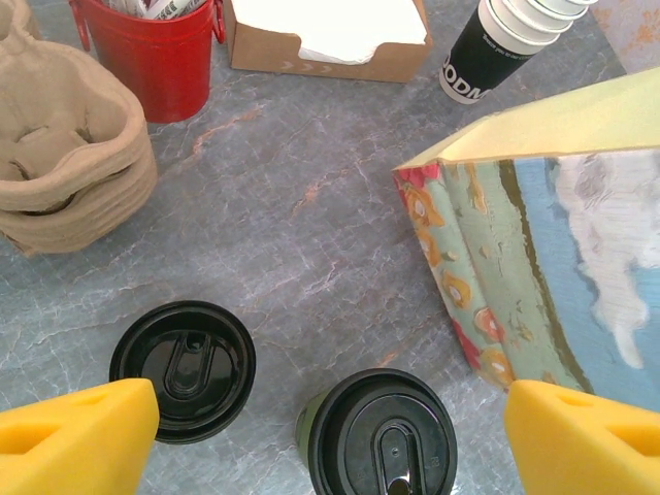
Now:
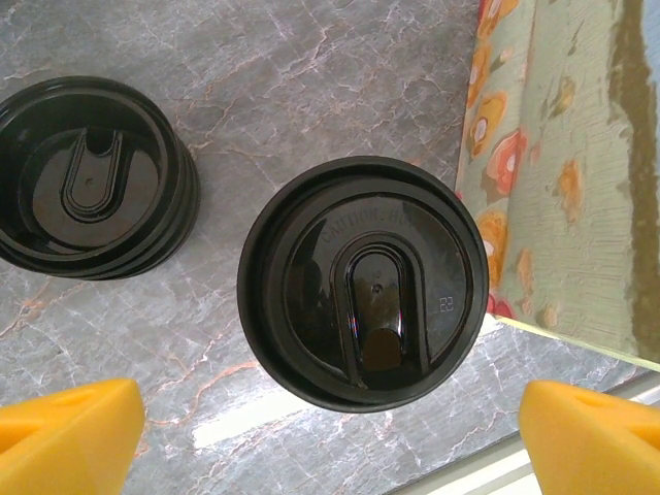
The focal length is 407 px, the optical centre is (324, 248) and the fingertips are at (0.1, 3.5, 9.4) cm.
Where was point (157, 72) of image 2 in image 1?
[223, 288]
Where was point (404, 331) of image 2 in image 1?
[412, 480]
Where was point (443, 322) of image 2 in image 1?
[434, 473]
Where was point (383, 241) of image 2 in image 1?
[397, 422]
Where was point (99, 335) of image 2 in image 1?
[154, 492]
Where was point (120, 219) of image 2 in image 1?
[204, 397]
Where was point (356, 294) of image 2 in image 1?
[383, 457]
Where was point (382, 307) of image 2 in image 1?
[398, 464]
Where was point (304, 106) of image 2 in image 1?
[320, 313]
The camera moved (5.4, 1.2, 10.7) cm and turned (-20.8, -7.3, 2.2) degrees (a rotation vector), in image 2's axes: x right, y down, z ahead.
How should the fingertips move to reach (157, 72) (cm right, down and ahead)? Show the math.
In image 1: (223, 288)
Lens distortion: small
With the camera's turn undone = (223, 288) rotated by (20.8, 7.3, -2.2) degrees = (274, 141)
Parallax in x = 274 − 157 = 117 px
Pixels from centre = 274 − 324 = -50 px
Depth = (focal length × move right − pixels from centre × move ahead) ÷ parallax = (407 × 5.4 − (-50) × 10.7) ÷ 117 = (2197.8 − (-535)) ÷ 117 = 2732.8 ÷ 117 = 23.4 cm
Right of the camera = (x − centre x) × depth ÷ focal length = (157 − 324) × 23.4 ÷ 407 = -9.6 cm
Down from the camera = (y − centre y) × depth ÷ focal length = (72 − 248) × 23.4 ÷ 407 = -10.1 cm
From the fingertips = (right, down, depth) − fingertips = (-9.6, -10.1, 23.4) − (0.1, 3.5, 9.4) = (-9.7, -13.6, 14.0) cm
Between the fingers? no
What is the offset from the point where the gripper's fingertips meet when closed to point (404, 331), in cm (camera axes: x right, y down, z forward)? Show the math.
In image 1: (412, 480)
Lens distortion: small
With the camera's turn undone = (412, 480) rotated by (20.8, 7.3, -2.2) degrees = (460, 312)
Parallax in x = 460 − 404 = 56 px
Pixels from centre = 460 − 324 = 136 px
Depth = (focal length × move right − pixels from centre × move ahead) ÷ parallax = (407 × 5.4 − 136 × 10.7) ÷ 56 = (2197.8 − 1455.2) ÷ 56 = 742.6 ÷ 56 = 13.3 cm
Right of the camera = (x − centre x) × depth ÷ focal length = (404 − 324) × 13.3 ÷ 407 = 2.6 cm
Down from the camera = (y − centre y) × depth ÷ focal length = (331 − 248) × 13.3 ÷ 407 = 2.7 cm
From the fingertips = (right, down, depth) − fingertips = (2.6, 2.7, 13.3) − (0.1, 3.5, 9.4) = (2.5, -0.8, 3.9) cm
Between the fingers? no
